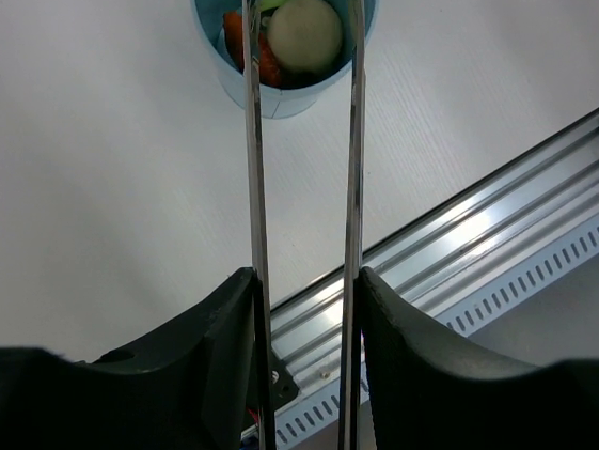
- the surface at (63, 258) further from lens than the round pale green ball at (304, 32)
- Yes.
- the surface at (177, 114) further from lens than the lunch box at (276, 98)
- Yes.
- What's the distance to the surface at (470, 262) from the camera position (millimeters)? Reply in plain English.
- The camera sees the surface at (470, 262) at a depth of 425 mm.
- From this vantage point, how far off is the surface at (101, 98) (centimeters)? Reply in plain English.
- The range from the camera to the surface at (101, 98) is 36.6 cm.
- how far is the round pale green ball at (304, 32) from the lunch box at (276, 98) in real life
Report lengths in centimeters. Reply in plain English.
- The real-world distance between the lunch box at (276, 98) and the round pale green ball at (304, 32) is approximately 9.4 cm.
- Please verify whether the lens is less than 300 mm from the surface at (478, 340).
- No.
